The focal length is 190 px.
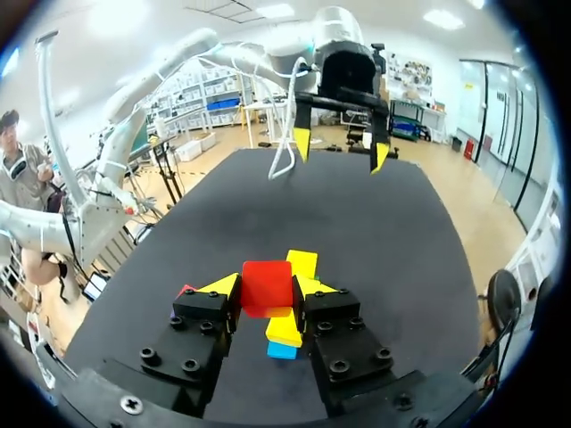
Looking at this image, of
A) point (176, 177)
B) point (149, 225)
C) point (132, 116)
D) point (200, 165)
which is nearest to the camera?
point (132, 116)

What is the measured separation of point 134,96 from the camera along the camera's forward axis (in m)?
0.442

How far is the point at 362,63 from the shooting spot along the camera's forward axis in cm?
15.8

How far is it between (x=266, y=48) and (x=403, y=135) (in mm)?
3897

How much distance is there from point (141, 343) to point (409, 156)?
334.3 cm

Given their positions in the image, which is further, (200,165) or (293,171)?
(200,165)

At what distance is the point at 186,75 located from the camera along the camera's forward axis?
3.699 metres

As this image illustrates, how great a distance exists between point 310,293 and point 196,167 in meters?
2.766

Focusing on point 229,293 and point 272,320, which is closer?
point 229,293

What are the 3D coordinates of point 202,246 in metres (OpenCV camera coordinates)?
(-0.130, 0.072, 0.325)

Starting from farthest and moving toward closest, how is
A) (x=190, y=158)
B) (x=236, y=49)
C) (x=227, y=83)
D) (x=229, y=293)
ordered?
(x=227, y=83) → (x=190, y=158) → (x=236, y=49) → (x=229, y=293)

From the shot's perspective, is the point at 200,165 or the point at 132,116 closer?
the point at 132,116

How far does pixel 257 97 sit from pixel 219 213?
4.207m

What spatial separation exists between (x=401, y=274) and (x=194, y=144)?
317.7cm

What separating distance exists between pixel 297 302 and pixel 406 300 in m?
0.225

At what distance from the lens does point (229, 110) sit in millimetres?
4084

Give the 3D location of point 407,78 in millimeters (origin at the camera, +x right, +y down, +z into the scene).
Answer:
(2909, -2783, 2569)

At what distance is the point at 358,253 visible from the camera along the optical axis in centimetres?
27.8

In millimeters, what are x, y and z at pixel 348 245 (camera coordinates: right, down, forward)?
(126, 64, 293)

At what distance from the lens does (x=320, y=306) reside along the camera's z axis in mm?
70

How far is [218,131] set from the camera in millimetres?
4029

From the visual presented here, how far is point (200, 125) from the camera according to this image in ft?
14.542

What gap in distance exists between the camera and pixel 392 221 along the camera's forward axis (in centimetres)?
31.9
